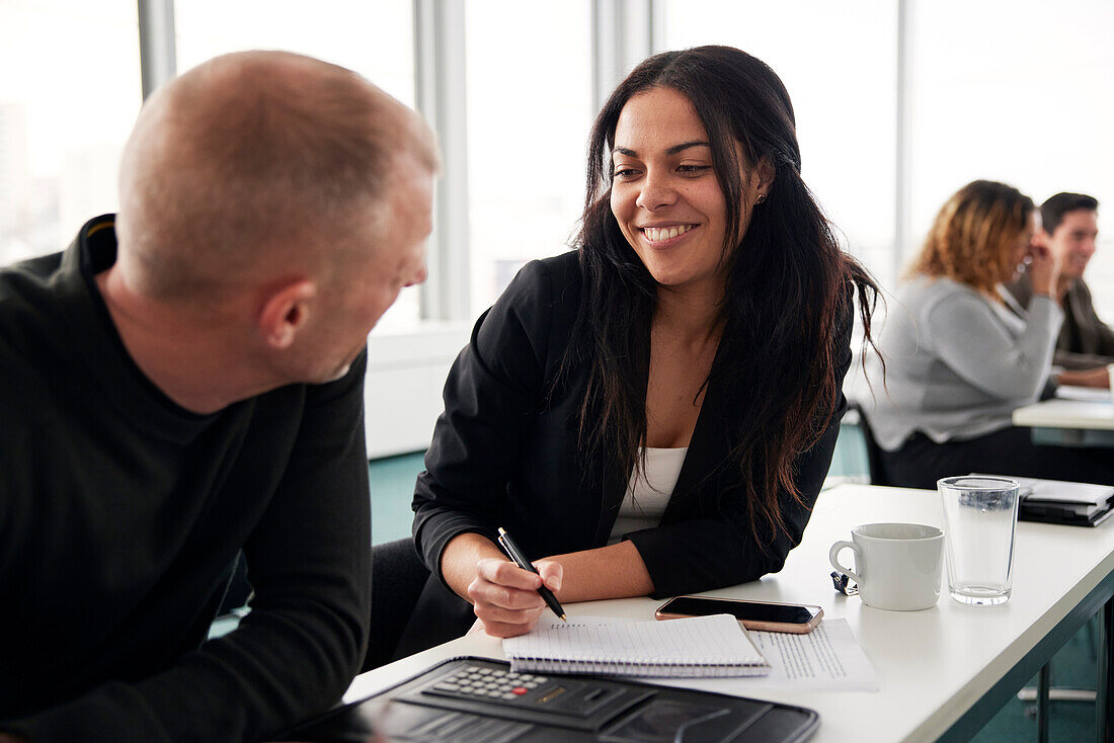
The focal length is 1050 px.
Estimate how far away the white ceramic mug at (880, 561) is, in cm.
124.9
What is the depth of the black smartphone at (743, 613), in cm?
121.1
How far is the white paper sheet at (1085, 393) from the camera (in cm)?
358.3
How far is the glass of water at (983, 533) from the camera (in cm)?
130.1
